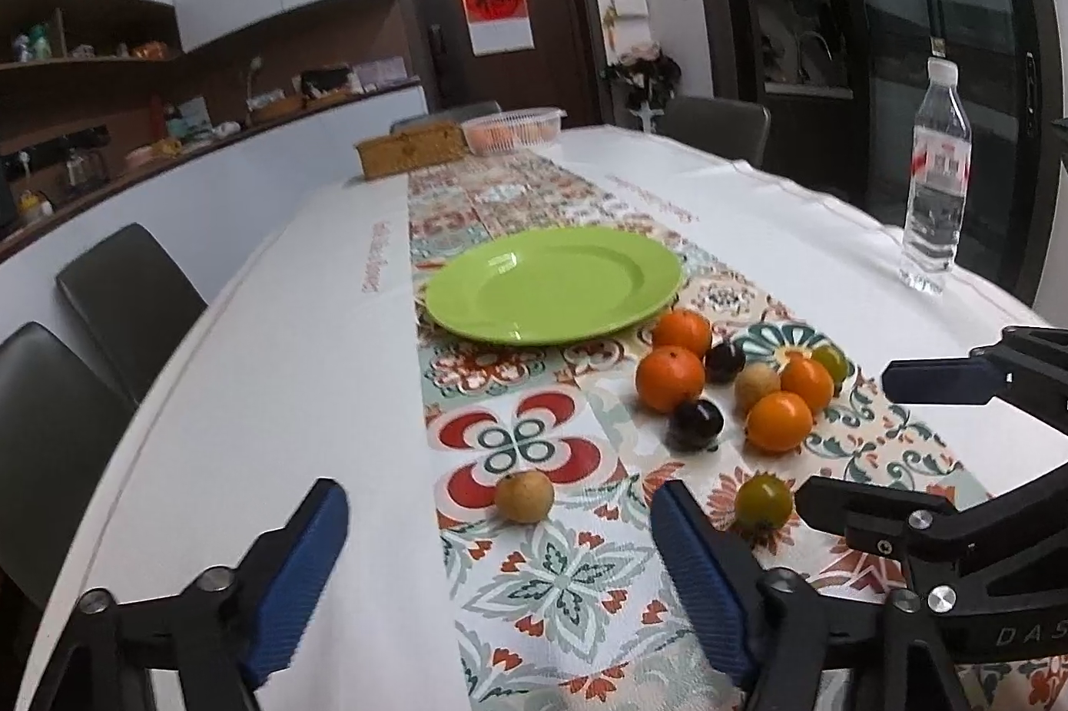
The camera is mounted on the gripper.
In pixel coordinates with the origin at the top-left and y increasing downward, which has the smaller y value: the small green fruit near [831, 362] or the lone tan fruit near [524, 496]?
the small green fruit
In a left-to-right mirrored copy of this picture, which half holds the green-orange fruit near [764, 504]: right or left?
left
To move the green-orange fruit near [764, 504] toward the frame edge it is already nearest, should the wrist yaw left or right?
left
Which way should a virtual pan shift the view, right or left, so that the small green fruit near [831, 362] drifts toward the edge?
left
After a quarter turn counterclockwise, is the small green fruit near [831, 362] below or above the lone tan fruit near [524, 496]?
above
